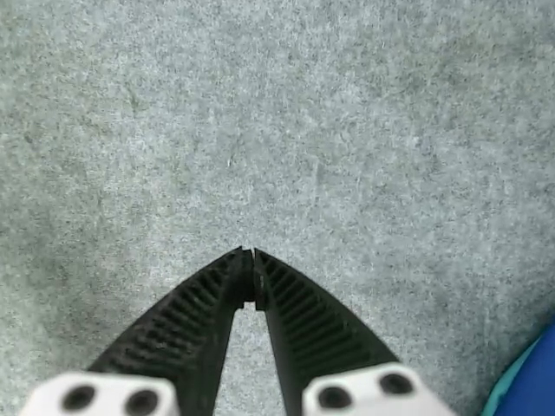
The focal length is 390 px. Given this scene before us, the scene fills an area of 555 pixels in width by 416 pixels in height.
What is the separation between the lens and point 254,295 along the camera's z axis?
12.8 centimetres

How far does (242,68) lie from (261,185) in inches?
2.66

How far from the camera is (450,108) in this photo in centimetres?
21.5

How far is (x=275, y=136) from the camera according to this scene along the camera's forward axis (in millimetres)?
228

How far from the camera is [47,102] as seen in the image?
0.789ft

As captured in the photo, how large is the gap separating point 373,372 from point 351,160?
0.526 feet

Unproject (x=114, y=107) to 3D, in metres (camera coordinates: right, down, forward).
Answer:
(-0.094, -0.057, 0.236)

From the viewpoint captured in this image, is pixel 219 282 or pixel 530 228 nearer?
pixel 219 282

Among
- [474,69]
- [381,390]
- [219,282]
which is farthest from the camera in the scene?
[474,69]

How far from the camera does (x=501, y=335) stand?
241 millimetres

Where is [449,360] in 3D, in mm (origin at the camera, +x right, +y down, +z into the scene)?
(111, 99, 248)

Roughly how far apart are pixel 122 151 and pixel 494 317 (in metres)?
0.247

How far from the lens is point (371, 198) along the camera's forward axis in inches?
9.08

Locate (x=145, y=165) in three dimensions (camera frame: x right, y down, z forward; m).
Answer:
(-0.078, -0.023, 0.241)

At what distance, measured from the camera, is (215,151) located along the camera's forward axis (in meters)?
0.234

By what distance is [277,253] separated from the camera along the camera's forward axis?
0.803 feet

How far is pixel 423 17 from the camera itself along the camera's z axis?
206 mm

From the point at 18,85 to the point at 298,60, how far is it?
17.0 cm

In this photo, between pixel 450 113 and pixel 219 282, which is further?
pixel 450 113

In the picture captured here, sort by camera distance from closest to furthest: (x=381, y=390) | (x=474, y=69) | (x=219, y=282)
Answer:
(x=381, y=390) → (x=219, y=282) → (x=474, y=69)

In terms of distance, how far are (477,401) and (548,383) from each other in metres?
0.061

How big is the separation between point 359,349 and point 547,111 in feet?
0.635
